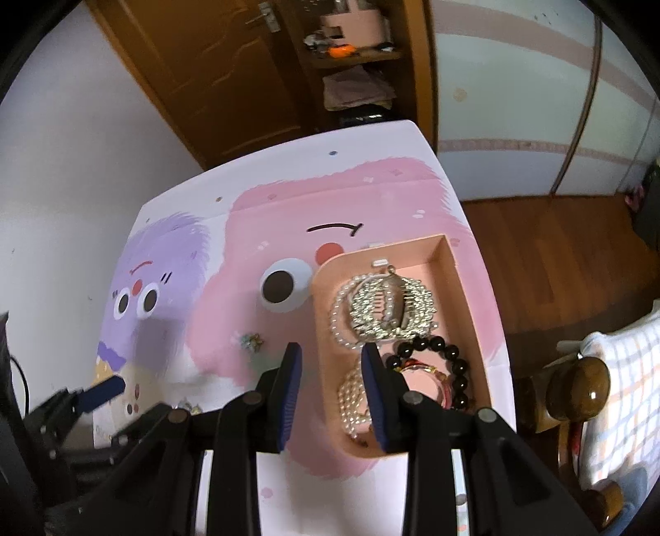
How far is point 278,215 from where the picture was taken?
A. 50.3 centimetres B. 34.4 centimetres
B.
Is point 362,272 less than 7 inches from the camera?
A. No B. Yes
A.
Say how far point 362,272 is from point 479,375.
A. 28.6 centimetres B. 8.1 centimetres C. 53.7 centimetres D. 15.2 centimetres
D.
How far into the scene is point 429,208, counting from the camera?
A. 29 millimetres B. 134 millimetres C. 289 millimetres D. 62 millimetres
C.
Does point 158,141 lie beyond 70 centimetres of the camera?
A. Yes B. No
A.
